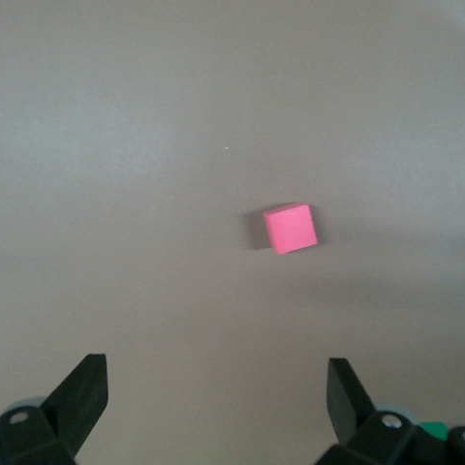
- the single red cube at [290, 229] along-axis offset from fingertips: 38cm.
- left-right and up-down from the tool axis to the single red cube at [290, 229]: Right: 8cm, then up: 4cm.
